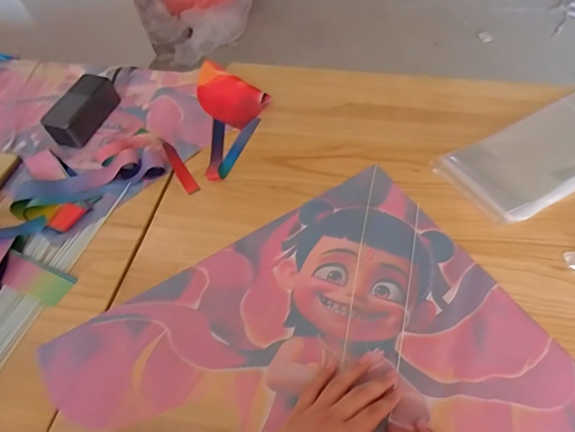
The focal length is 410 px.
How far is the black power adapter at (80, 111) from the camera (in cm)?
72.6
